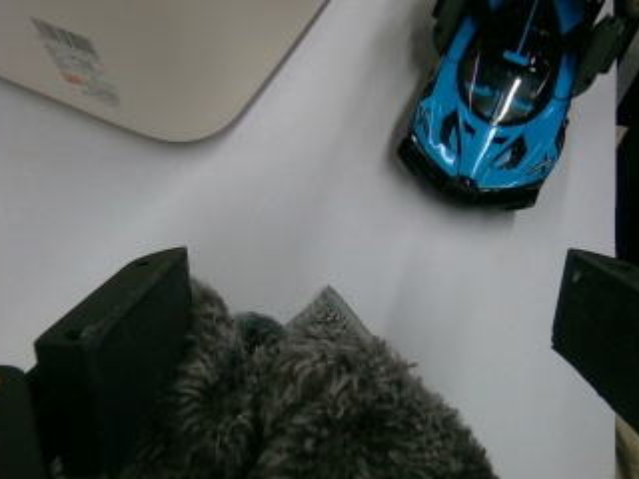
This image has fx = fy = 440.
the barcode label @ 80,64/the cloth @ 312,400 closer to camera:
cloth
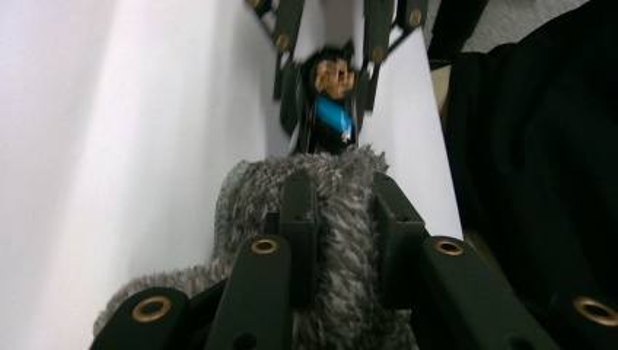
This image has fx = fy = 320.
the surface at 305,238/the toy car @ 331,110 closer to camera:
surface at 305,238
